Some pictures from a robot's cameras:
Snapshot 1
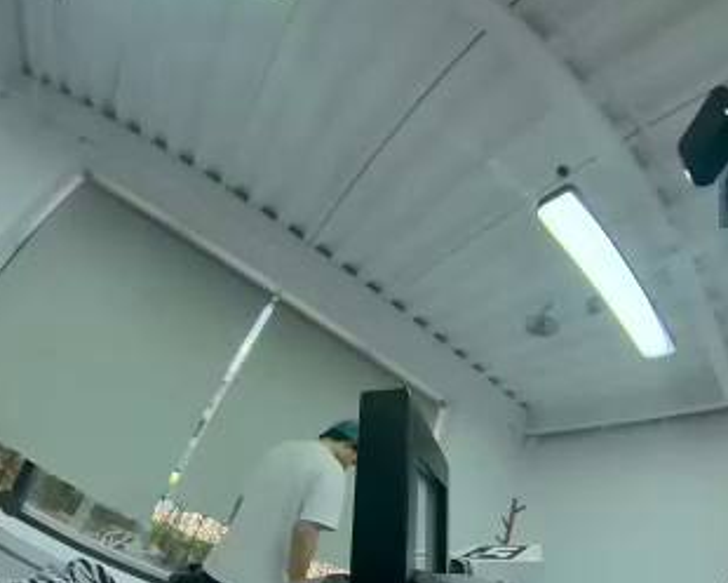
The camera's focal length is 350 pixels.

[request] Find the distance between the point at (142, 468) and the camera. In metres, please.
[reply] About 1.78 meters
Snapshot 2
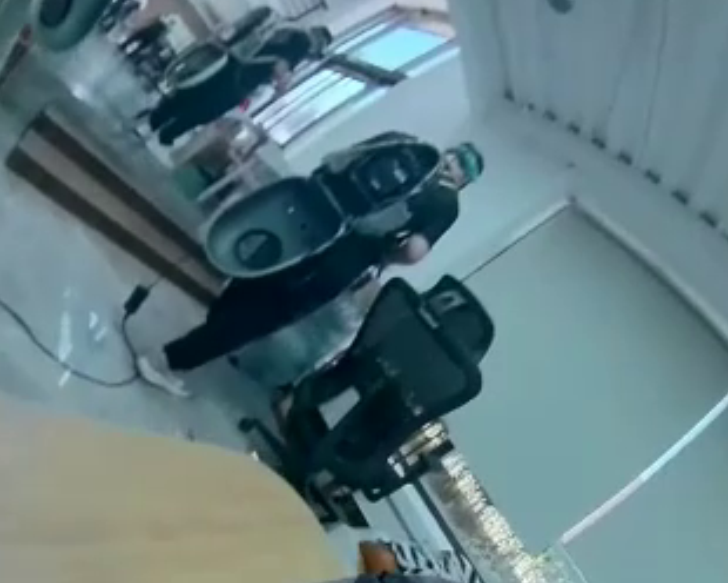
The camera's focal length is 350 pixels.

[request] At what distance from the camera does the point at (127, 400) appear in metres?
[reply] About 1.02 meters
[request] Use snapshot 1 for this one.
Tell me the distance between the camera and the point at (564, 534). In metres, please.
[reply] About 2.28 meters
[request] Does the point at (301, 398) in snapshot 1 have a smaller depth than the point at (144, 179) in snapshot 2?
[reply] No
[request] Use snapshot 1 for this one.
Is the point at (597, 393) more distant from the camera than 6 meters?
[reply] No
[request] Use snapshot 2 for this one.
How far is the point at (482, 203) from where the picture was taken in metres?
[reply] About 2.57 meters
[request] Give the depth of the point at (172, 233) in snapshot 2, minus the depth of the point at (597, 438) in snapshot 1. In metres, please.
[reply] -0.60 meters
